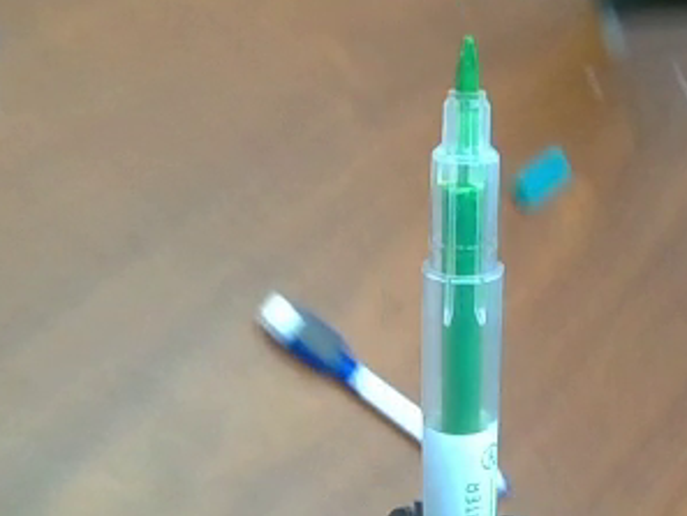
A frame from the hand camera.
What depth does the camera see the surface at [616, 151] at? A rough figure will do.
About 44 cm.

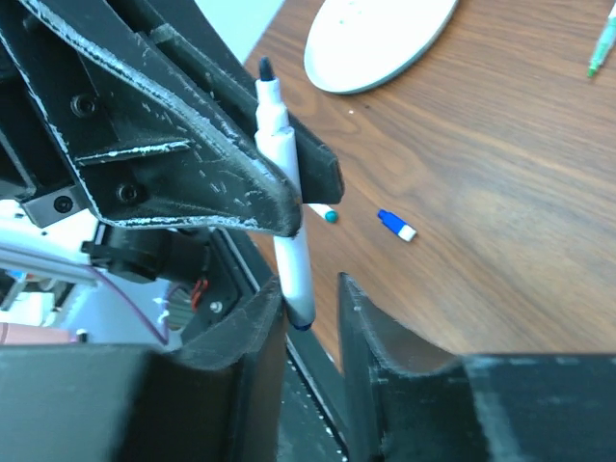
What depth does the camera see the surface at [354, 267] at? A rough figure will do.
About 36 cm.

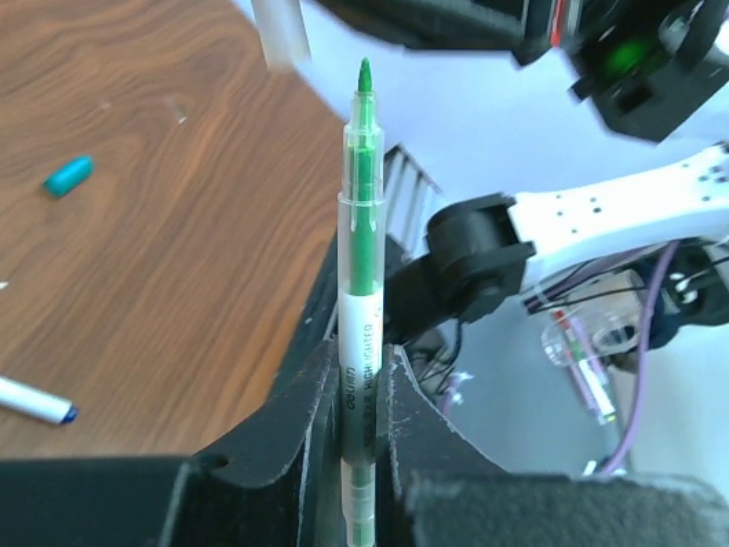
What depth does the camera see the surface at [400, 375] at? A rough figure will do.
About 12 cm.

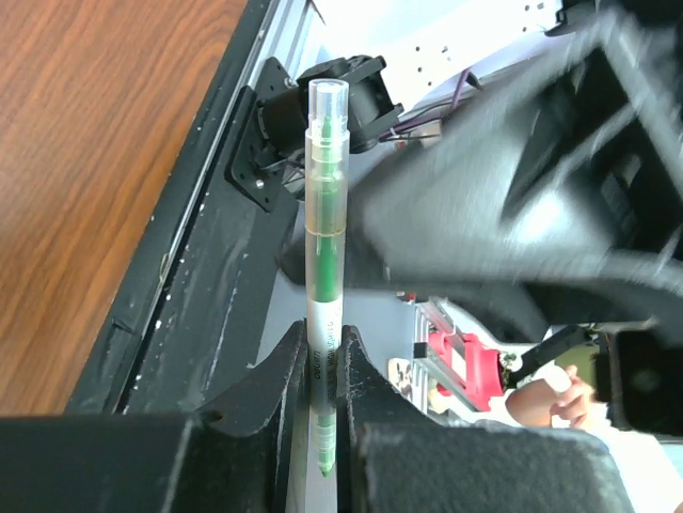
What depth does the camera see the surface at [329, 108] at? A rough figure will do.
About 9 cm.

